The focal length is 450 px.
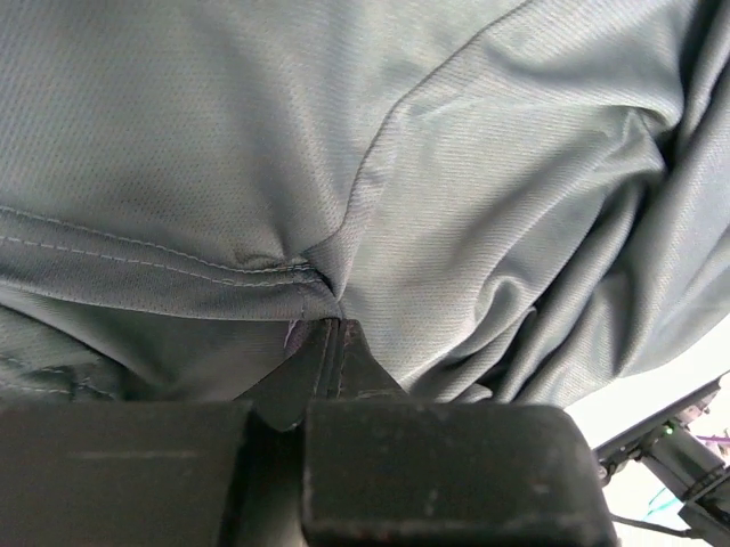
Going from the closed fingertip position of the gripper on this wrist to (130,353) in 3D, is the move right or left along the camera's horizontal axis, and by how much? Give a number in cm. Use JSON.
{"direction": "left", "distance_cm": 6.0}

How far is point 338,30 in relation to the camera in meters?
0.11

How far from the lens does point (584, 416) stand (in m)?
0.37

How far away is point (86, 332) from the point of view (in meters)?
0.12

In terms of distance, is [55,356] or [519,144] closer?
[55,356]

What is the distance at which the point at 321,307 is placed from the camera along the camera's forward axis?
0.14 metres

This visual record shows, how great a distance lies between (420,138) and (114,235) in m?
0.09

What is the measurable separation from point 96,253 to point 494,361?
0.16 metres

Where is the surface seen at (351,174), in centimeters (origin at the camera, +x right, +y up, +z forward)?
(-0.1, 2.9, 12.8)

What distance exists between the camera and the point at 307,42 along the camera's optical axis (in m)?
0.11

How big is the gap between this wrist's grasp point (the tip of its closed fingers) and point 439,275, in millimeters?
42

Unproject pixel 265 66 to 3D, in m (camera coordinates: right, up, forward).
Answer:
(-0.021, 0.050, 0.105)

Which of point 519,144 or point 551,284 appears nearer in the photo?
point 519,144

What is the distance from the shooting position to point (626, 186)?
192mm

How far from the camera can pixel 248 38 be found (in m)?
0.10

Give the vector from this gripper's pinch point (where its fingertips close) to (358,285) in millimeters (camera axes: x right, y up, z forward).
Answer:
(6, 14, 4)

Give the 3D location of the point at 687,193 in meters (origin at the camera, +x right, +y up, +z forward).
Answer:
(0.141, 0.036, 0.188)

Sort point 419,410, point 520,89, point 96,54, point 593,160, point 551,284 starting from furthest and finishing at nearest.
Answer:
point 551,284 → point 593,160 → point 520,89 → point 96,54 → point 419,410

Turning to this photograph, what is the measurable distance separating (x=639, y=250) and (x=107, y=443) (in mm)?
228

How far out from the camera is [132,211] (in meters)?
0.11

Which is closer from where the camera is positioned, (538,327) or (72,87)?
(72,87)

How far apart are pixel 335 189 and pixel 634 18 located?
0.12 m

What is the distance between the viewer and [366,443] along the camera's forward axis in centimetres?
3.2

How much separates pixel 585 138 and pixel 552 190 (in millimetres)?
23

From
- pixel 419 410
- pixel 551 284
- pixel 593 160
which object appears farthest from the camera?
pixel 551 284

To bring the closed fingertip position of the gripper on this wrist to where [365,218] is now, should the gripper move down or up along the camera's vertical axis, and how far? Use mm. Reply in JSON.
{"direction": "up", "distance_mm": 35}

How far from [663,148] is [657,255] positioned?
0.05 metres
